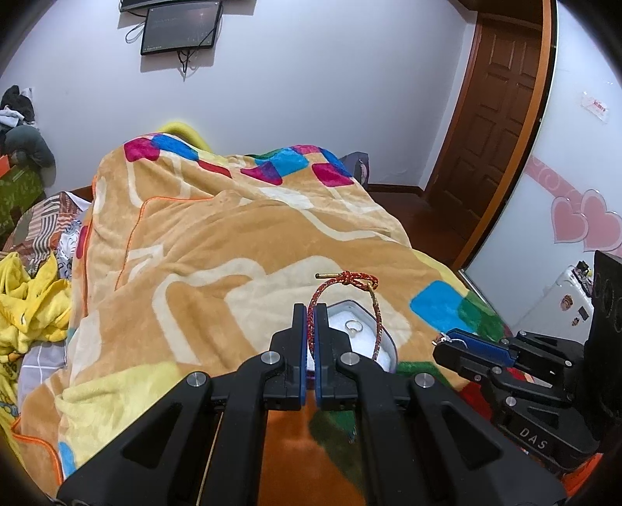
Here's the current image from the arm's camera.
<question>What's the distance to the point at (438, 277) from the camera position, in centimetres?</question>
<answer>Around 33.7 cm.</answer>
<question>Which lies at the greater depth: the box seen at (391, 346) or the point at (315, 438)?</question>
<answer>The box seen at (391, 346).</answer>
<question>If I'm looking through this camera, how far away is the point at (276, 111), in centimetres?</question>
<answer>Around 123.3 cm.</answer>
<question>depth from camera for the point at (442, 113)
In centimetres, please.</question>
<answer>Around 161.8 cm.</answer>
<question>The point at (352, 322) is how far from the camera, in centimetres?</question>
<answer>Around 23.8 cm.</answer>
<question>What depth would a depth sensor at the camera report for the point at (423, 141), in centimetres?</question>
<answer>Around 178.4 cm.</answer>
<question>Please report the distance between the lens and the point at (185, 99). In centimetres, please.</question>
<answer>Around 97.3 cm.</answer>
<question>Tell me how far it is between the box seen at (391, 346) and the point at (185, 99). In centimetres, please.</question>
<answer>Around 141.4 cm.</answer>
